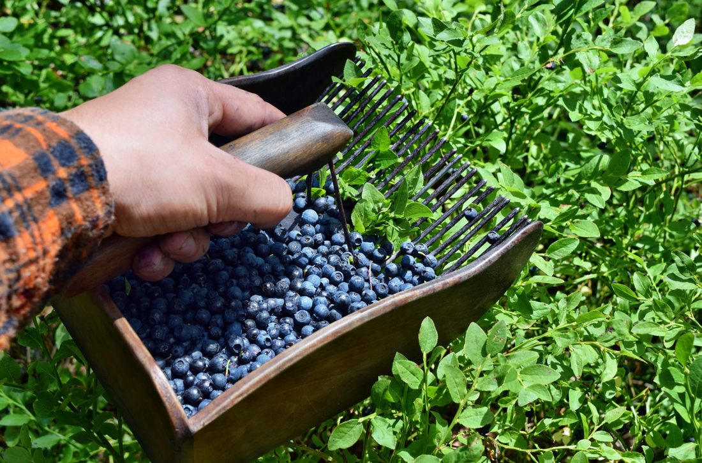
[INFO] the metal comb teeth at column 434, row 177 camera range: 38.6 cm
